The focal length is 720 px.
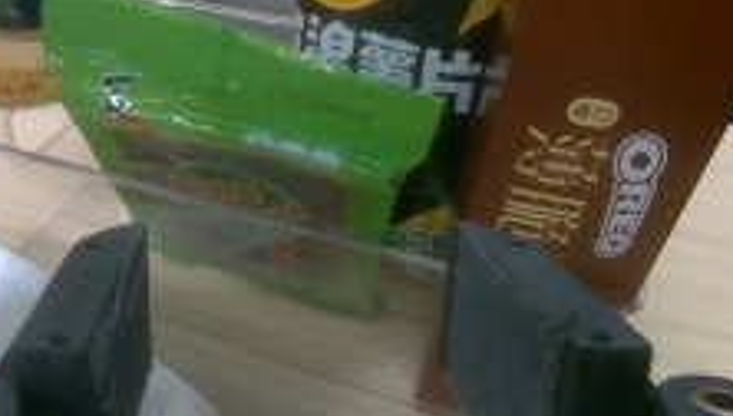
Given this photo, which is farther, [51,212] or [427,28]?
[51,212]

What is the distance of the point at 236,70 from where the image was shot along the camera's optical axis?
0.193 m

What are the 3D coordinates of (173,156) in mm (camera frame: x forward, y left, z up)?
(222, 61, 16)

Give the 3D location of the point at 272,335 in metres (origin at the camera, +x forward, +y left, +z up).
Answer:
(0.296, 0.040, -0.053)

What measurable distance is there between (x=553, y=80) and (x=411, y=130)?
37mm

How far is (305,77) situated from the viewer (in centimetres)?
18.8

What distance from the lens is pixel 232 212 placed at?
0.241m

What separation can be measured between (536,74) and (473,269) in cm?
10.6

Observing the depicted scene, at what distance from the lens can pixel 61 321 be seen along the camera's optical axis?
0.229 ft

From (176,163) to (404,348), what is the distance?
0.110m

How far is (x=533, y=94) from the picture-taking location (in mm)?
194

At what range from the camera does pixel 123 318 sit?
82 millimetres

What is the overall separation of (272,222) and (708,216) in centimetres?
26.4

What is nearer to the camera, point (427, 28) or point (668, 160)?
point (668, 160)

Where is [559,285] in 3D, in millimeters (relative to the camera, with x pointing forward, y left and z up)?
(87, -21, -9)

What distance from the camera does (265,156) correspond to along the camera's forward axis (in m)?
0.208

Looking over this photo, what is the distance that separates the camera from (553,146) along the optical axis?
0.202 metres

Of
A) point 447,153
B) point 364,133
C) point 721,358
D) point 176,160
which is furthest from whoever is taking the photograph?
point 721,358

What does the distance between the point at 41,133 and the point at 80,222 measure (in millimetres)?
48

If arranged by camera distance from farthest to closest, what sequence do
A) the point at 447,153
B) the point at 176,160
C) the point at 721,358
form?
the point at 721,358 → the point at 447,153 → the point at 176,160

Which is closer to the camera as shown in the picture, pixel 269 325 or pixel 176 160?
pixel 176 160

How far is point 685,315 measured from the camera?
344 millimetres

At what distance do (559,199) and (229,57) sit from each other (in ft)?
0.324
